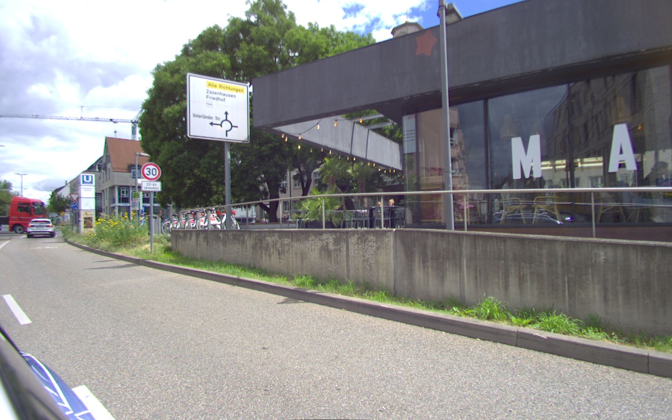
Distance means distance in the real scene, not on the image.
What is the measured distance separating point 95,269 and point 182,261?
2446 mm

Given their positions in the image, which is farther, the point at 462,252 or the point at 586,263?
the point at 462,252

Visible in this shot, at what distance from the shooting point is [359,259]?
19.5 ft

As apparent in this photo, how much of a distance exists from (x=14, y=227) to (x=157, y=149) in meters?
23.8

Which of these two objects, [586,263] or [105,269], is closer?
[586,263]

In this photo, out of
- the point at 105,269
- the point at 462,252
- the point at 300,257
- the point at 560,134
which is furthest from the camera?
the point at 560,134

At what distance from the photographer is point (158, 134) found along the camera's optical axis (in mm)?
28080

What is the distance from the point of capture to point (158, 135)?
28.1m

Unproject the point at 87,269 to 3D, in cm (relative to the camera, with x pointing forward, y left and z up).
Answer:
(1011, 705, -172)

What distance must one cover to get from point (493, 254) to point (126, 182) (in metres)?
70.7

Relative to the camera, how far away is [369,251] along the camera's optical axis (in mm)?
5770

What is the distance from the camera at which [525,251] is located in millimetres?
4215

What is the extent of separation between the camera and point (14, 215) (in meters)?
36.2

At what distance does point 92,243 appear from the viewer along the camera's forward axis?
56.4 ft

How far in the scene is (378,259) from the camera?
5647 mm

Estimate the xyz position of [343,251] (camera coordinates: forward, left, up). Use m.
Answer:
(6.26, -0.24, -0.75)

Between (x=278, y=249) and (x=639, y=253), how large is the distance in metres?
5.90

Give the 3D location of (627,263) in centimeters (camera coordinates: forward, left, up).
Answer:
(359, -305, -54)

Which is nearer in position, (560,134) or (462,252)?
(462,252)

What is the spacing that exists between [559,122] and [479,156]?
7.51 feet

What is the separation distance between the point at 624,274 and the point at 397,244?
271cm

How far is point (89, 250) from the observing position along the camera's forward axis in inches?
595

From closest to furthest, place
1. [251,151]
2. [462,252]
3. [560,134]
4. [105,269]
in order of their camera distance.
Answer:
1. [462,252]
2. [105,269]
3. [560,134]
4. [251,151]
